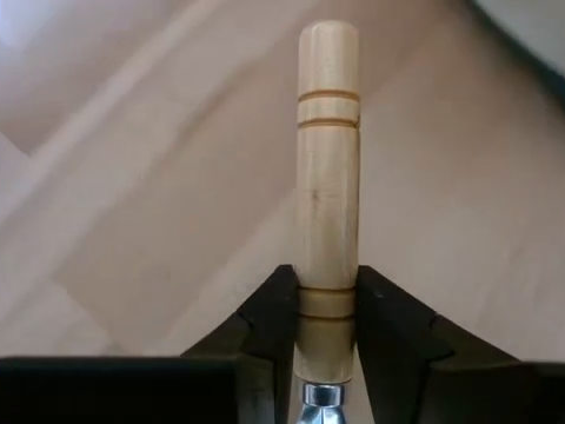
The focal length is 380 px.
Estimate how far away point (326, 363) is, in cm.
9.1
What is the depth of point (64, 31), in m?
0.171
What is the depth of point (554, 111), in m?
0.150
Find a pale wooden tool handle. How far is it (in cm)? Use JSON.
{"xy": [328, 42], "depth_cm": 9.9}
